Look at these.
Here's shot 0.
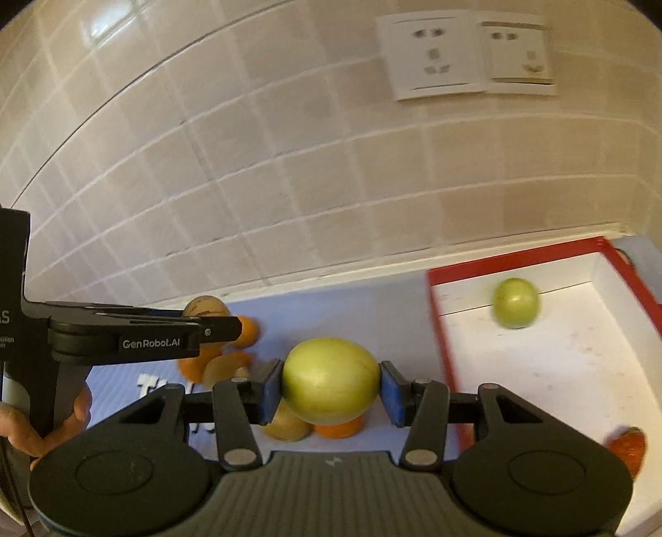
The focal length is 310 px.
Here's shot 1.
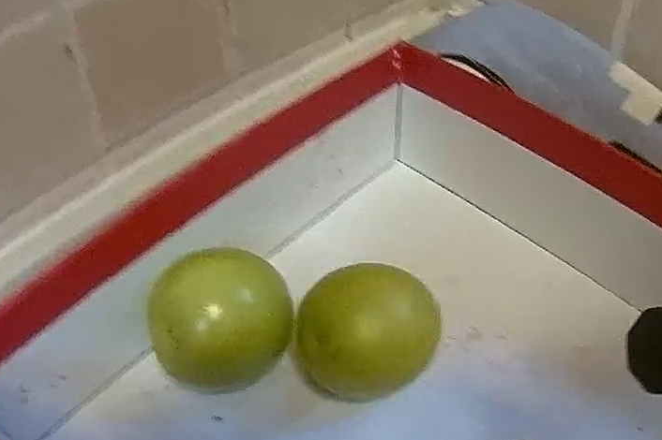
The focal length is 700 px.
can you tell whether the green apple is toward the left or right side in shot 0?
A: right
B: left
A
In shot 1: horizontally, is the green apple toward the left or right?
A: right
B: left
B
